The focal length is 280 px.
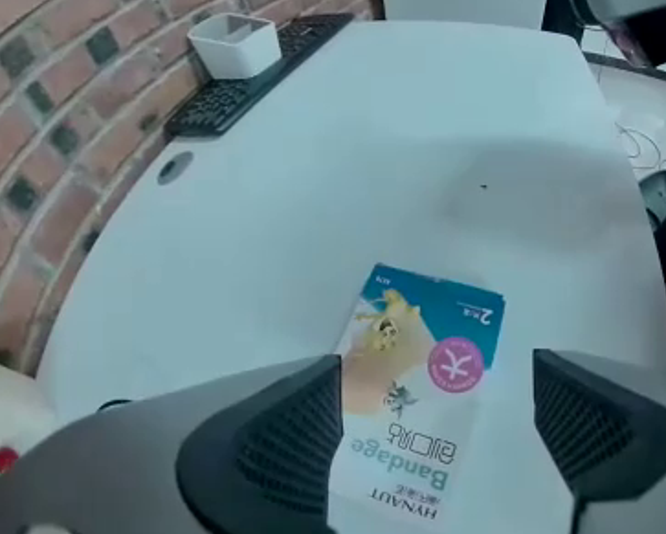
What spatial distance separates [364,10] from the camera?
2.579ft

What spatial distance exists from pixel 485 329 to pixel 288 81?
1.467ft

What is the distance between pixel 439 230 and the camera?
0.667 feet

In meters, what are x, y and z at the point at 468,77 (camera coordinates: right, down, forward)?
(0.167, -0.256, 0.286)

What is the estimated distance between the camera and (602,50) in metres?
1.056

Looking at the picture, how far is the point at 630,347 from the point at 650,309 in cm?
3.9

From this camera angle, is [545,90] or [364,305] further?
[545,90]

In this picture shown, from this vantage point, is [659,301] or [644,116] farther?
[644,116]

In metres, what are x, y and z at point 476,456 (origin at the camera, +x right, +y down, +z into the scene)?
(0.072, 0.114, 0.134)

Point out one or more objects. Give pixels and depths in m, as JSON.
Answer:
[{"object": "box", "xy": [417, 389], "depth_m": 0.144}]

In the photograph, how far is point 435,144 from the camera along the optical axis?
24.6 cm

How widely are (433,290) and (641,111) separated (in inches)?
89.42

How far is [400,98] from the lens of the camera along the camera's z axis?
0.299m

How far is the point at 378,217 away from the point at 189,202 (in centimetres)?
22.2

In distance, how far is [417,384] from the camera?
0.476ft

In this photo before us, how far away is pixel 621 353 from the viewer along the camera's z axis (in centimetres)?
11.7

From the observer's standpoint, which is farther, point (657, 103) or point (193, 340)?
point (657, 103)

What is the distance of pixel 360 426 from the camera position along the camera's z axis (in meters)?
0.147
